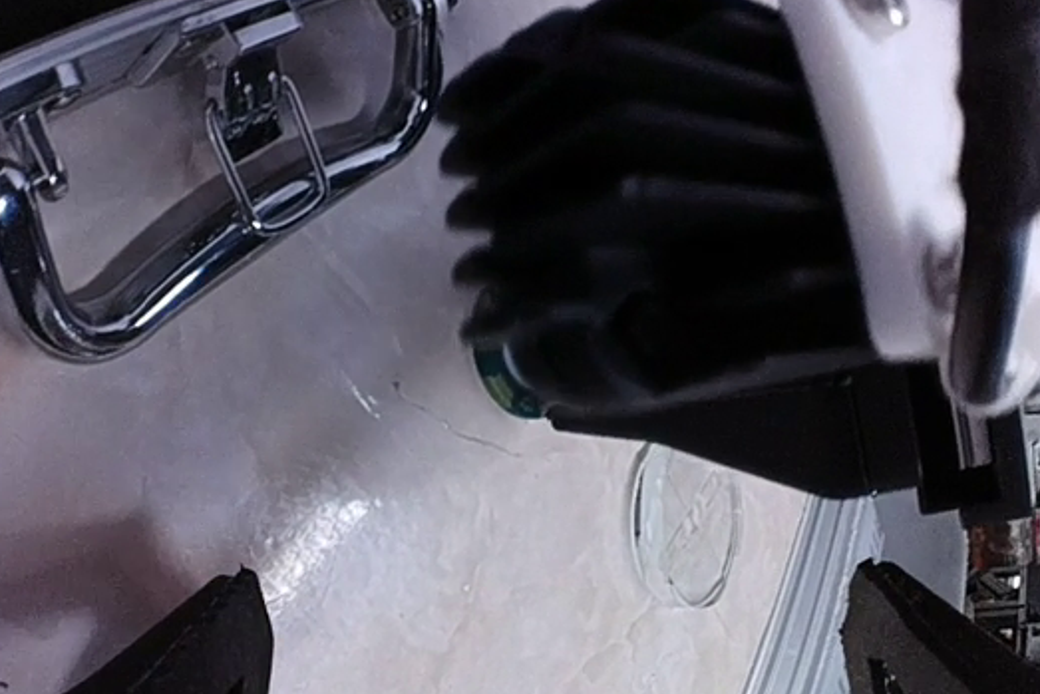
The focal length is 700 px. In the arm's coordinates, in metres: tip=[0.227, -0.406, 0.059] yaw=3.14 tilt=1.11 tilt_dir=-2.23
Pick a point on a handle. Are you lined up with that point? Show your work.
Handle: at (205, 239)
Where the gripper would land, going straight down: (348, 585)
Offset right in the picture: about -0.040 m
Offset up in the picture: about 0.059 m
Picture right, in the arm's axes = (cos(yaw), sin(yaw)) = (cos(3.14), sin(3.14)) = (-1.000, 0.002)
Picture up, in the arm's axes = (-sin(yaw), cos(yaw)) = (-0.002, -1.000)
Move = offset right * picture right + offset up * picture up = -0.040 * (-1.000, 0.002) + 0.059 * (-0.002, -1.000) = (0.040, -0.059) m
New position = tip + move = (0.227, -0.406) + (0.040, -0.059) = (0.267, -0.465) m
Distance to move = sqrt(0.040^2 + (-0.059)^2) = 0.071 m
Lined up (within 0.02 m)? 0.071 >= 0.02, so no
